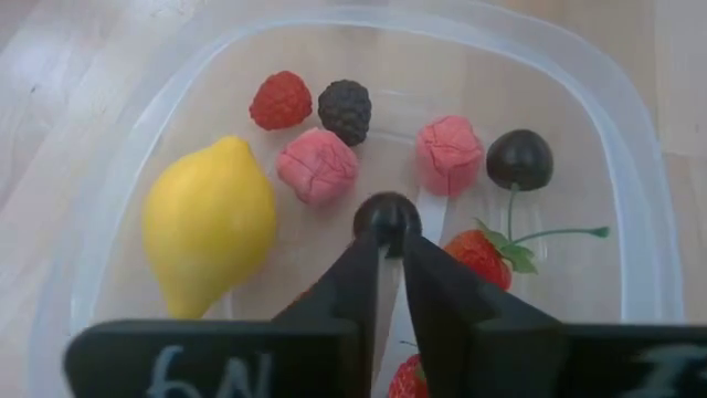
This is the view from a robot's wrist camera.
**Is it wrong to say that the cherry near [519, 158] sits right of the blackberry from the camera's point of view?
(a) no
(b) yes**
(a)

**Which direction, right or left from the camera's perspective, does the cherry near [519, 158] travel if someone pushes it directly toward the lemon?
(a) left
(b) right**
(a)

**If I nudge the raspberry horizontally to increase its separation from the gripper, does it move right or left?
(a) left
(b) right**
(a)

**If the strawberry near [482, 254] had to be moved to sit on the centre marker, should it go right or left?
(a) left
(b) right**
(a)

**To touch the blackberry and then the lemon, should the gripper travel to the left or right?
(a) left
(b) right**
(a)

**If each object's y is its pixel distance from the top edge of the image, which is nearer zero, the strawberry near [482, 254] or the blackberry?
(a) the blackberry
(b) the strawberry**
(a)

